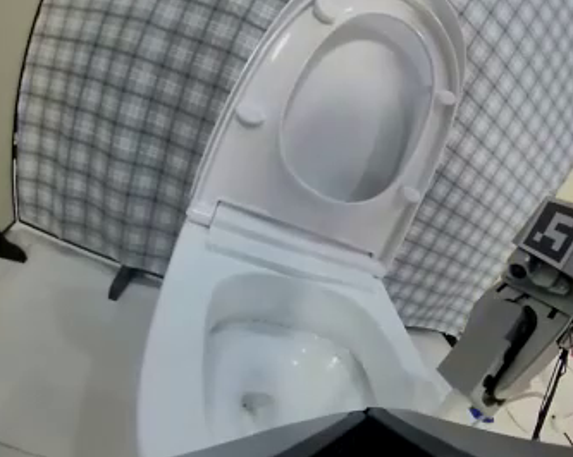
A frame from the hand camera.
<question>Tell me the distance from the viewpoint to the bowl at x=257, y=354. (Unit: inches) Just the number.</question>
<answer>17.2</answer>
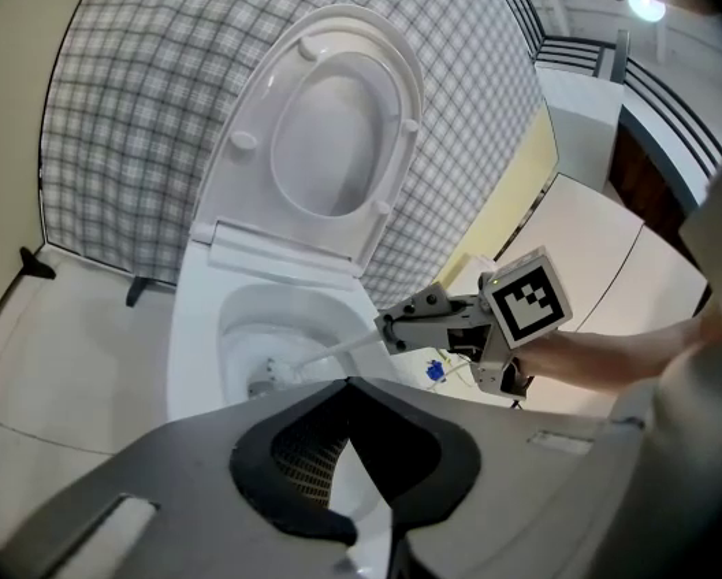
<question>Tell me the distance from the viewpoint to point x=491, y=377. (Unit: inches) Just the number.</question>
<answer>8.2</answer>
